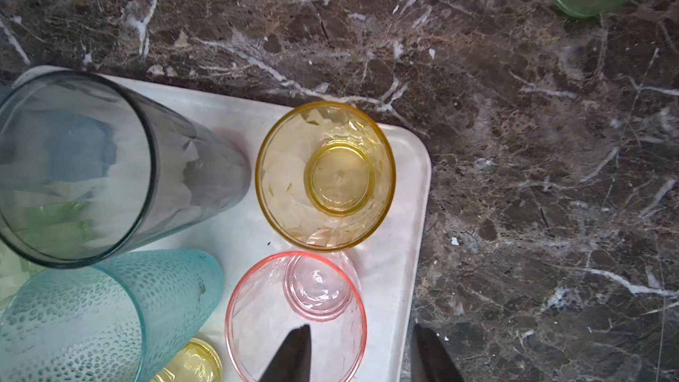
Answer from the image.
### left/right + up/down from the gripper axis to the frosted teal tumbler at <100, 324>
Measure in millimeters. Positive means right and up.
-178, -95

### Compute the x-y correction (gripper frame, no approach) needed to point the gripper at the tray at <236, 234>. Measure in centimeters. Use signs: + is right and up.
-11.1, -8.5

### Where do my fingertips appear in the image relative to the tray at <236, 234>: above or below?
below

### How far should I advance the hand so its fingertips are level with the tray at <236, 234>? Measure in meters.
0.157

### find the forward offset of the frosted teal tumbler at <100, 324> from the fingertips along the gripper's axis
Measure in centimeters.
7.9

